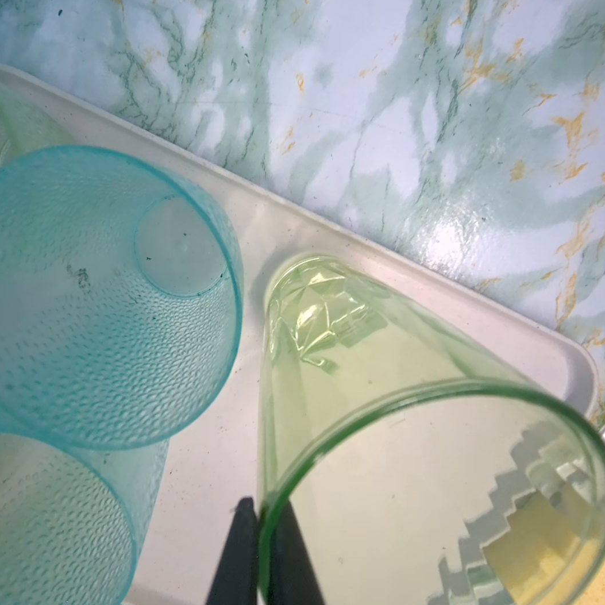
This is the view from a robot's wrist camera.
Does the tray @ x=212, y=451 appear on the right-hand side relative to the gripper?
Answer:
no
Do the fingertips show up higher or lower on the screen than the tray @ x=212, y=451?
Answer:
lower
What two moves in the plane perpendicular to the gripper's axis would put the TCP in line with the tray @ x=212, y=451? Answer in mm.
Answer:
left by 29 millimeters / down by 104 millimeters
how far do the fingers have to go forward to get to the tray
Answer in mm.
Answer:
about 116 millimeters
